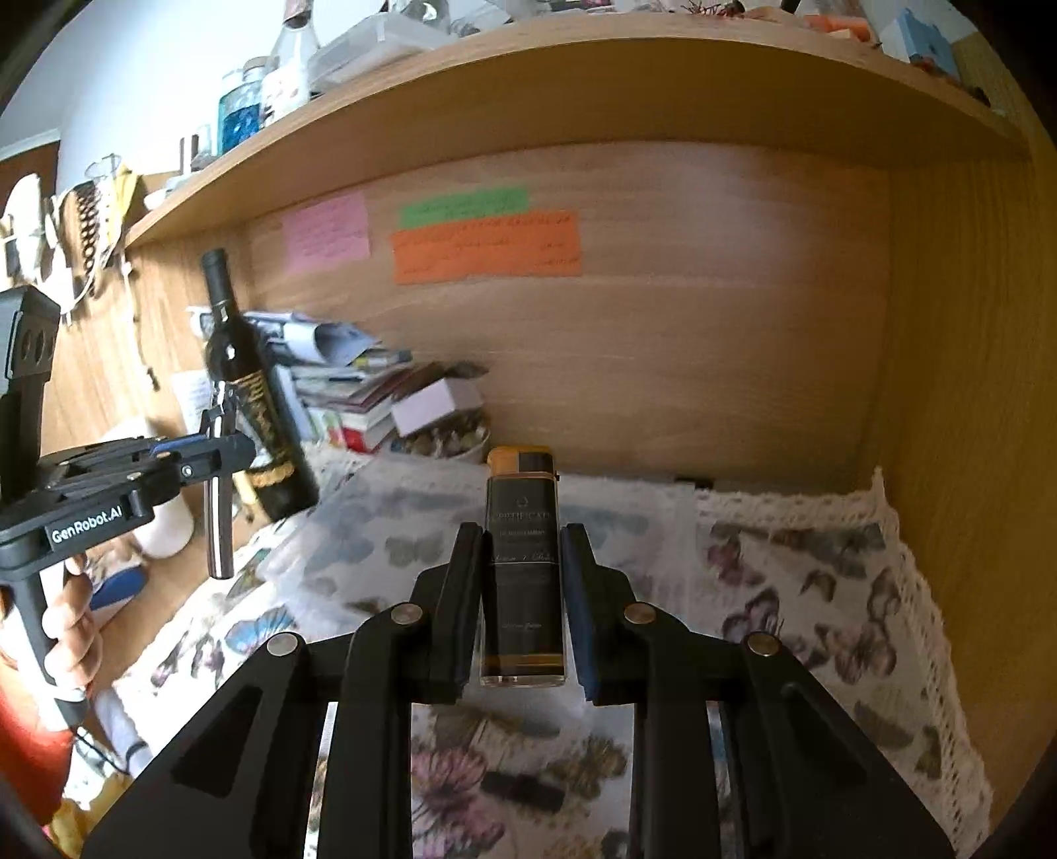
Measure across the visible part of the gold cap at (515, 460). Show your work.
True size ≈ 2.1 cm
Edges: (487, 462), (552, 458)
Apparent size = √((552 - 487)² + (462 - 458)²) = 65 px
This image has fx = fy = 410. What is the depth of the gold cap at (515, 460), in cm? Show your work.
Depth = focal length · true size / apparent size = 410 · 2.1 / 65 = 13.2 cm
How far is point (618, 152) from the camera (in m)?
0.287
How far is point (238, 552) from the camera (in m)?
0.331
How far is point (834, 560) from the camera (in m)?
0.254
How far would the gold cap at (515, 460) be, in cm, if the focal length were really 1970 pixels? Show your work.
Depth = focal length · true size / apparent size = 1970 · 2.1 / 65 = 63.6 cm
